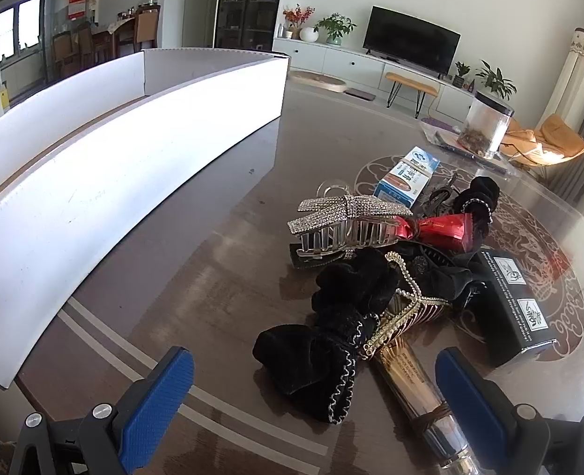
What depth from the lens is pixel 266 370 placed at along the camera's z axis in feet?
0.519

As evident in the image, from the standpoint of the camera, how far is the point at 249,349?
0.550 feet

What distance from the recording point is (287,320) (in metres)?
0.186

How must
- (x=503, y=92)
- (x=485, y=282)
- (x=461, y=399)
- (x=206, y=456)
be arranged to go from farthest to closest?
1. (x=503, y=92)
2. (x=485, y=282)
3. (x=206, y=456)
4. (x=461, y=399)

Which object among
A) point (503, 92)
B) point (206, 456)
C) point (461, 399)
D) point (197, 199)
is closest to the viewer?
point (461, 399)

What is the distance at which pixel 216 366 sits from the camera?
156 millimetres

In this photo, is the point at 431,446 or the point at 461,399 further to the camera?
the point at 431,446

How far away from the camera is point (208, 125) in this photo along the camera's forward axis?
0.900ft

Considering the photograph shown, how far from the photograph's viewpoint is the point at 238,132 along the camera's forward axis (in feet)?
1.117

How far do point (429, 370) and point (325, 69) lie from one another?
120.26 inches

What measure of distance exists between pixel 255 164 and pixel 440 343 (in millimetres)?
261

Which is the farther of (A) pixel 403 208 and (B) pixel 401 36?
(B) pixel 401 36

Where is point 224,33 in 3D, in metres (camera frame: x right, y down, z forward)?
(-0.856, -2.503, 2.801)

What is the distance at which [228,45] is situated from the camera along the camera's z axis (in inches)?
113.57

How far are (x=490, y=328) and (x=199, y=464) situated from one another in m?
0.223

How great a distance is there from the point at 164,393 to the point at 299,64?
322.0 centimetres

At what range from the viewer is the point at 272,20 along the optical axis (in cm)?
253.5

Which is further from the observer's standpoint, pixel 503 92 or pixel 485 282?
pixel 503 92

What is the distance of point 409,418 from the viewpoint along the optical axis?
5.53 inches

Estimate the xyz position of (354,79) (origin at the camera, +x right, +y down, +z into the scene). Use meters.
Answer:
(0.590, -1.602, 2.540)

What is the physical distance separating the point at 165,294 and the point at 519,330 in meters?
0.260

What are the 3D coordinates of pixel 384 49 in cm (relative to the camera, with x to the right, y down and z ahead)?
(87.3, -191.4, 232.9)

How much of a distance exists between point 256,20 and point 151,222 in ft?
11.263
